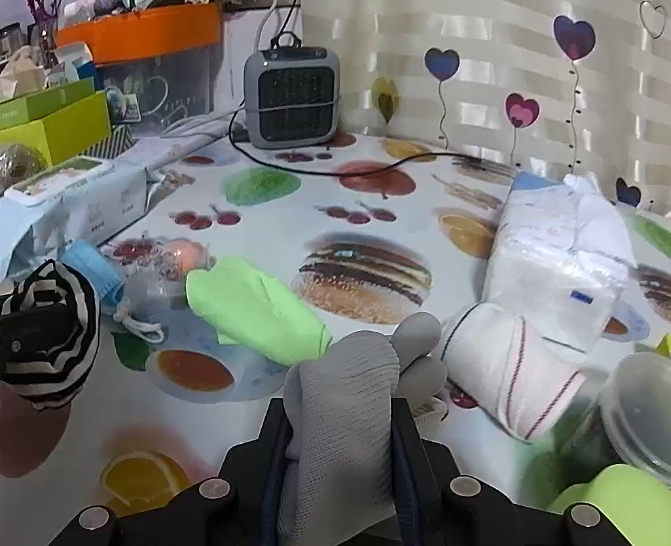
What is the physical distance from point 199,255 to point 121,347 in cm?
7.7

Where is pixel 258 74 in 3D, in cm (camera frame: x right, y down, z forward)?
(-8.8, -23.0, 42.0)

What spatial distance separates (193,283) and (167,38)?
1.558 feet

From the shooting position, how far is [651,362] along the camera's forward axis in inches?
5.64

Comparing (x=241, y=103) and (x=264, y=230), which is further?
(x=241, y=103)

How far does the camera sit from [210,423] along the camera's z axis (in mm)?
182

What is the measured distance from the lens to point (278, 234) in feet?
1.060

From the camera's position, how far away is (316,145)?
51.5cm

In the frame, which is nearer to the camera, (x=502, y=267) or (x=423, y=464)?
(x=423, y=464)

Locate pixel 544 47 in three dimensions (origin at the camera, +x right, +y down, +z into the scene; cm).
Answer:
(27.7, -31.0, 42.8)

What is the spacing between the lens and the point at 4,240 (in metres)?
0.233

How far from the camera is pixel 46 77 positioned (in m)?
0.440

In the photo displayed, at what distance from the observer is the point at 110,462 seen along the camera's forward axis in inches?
6.24

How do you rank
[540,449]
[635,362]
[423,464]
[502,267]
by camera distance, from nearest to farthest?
[423,464], [635,362], [540,449], [502,267]

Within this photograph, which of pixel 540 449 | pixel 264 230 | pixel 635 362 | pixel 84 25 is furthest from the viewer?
pixel 84 25

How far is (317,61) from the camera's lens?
0.430 metres

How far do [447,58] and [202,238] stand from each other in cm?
38.2

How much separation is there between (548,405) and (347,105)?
20.45 inches

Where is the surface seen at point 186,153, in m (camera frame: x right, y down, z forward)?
(-0.214, -0.176, 0.540)

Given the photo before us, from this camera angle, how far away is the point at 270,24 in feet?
1.848

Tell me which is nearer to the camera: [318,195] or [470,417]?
[470,417]

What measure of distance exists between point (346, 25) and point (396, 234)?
0.346 m

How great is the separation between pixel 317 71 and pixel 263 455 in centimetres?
44.9
